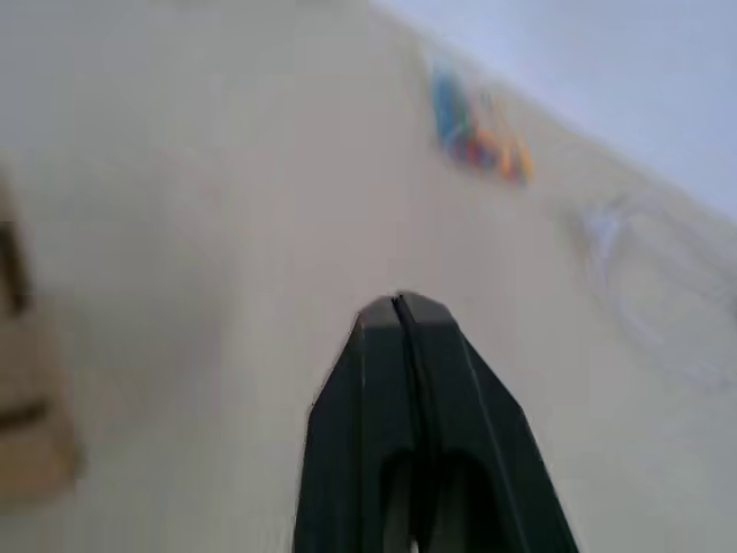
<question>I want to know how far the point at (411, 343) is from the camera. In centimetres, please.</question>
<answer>7.0</answer>
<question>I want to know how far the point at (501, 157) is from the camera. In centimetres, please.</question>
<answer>38.6</answer>
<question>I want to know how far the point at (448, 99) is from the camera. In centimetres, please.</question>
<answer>42.4</answer>
